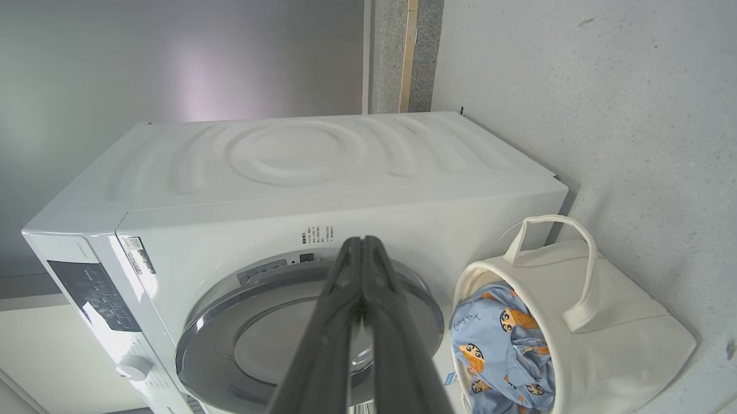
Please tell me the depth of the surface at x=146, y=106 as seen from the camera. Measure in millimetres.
1125 mm
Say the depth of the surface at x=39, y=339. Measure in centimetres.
139.3 cm
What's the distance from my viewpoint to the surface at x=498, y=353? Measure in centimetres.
49.3 cm
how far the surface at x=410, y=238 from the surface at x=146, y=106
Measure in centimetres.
117.8 cm
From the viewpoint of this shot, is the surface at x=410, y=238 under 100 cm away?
yep
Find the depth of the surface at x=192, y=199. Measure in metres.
0.445 m
